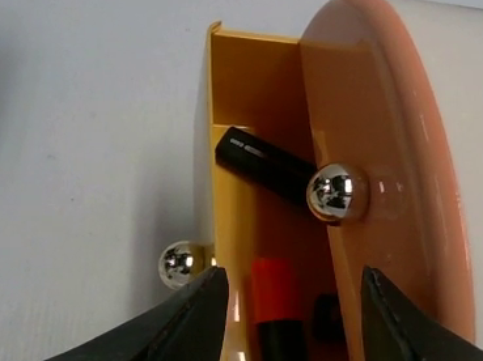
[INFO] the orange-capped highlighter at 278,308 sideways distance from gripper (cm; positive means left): 1
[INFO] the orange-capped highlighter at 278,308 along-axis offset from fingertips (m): 0.04
